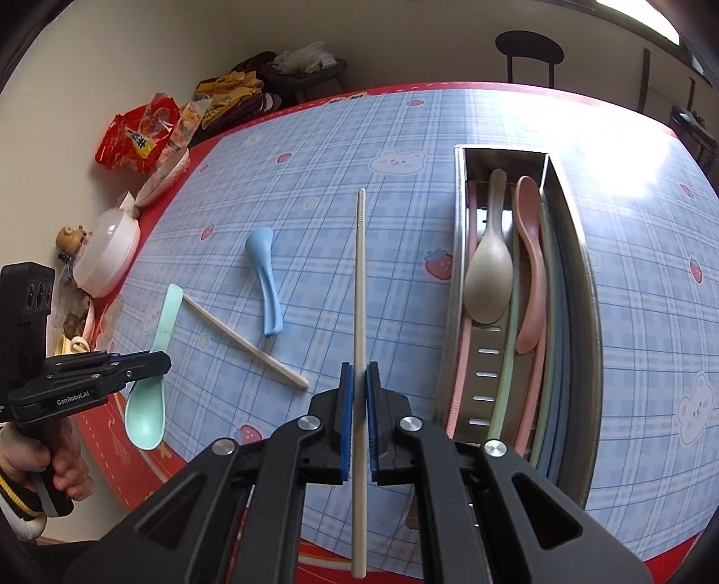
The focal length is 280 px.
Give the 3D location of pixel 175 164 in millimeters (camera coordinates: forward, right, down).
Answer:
(568, -498, -367)

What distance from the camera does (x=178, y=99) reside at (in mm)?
657

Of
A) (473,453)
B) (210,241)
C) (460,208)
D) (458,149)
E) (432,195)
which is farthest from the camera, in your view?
(210,241)

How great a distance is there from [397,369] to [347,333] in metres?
0.048

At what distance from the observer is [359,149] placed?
1.059 feet

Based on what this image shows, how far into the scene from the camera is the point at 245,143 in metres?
0.477

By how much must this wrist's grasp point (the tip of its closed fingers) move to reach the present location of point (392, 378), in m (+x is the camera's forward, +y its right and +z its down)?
(0.054, 0.023, 0.018)

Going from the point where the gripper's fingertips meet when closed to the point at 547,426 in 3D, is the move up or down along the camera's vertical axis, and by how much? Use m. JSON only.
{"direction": "down", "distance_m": 0.043}

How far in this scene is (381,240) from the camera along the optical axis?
240mm

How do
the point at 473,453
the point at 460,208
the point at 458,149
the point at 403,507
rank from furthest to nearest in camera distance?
the point at 458,149, the point at 460,208, the point at 403,507, the point at 473,453

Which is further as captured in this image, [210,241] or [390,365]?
[210,241]

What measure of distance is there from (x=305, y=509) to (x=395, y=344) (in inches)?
5.55

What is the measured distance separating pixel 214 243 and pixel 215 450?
32.7cm

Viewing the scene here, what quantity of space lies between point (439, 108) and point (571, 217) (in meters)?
0.286

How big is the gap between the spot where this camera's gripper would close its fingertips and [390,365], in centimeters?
6.3

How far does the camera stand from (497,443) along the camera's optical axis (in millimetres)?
65

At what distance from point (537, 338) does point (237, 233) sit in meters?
0.336

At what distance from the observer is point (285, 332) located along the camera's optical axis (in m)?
0.228

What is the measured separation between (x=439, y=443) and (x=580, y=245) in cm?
16.1

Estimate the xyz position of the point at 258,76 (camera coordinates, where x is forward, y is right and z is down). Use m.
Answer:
(0.747, -0.376, -0.847)

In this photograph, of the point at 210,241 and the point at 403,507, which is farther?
the point at 210,241

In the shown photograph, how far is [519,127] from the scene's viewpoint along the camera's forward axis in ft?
0.858

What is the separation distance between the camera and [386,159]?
0.969 feet

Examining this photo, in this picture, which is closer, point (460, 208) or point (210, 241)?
point (460, 208)

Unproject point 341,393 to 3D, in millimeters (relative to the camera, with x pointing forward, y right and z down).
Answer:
(98, -6, 35)

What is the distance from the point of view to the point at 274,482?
5.4 centimetres

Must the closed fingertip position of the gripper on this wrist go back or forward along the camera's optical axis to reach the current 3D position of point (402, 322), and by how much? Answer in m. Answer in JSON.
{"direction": "forward", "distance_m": 0.070}
